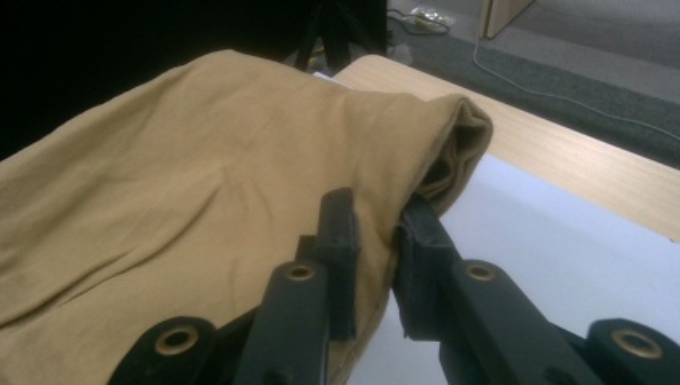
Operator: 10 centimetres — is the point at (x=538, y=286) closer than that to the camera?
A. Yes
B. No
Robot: B. No
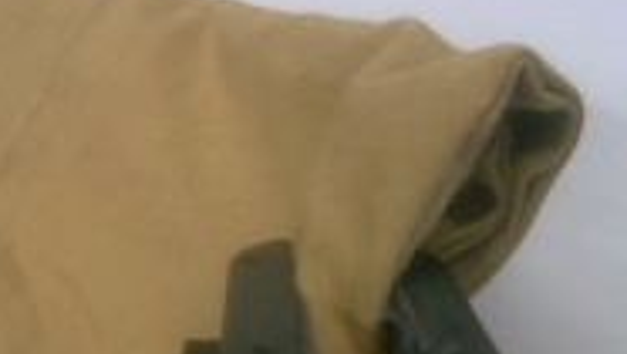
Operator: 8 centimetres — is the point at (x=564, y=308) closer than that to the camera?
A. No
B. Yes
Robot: A. No
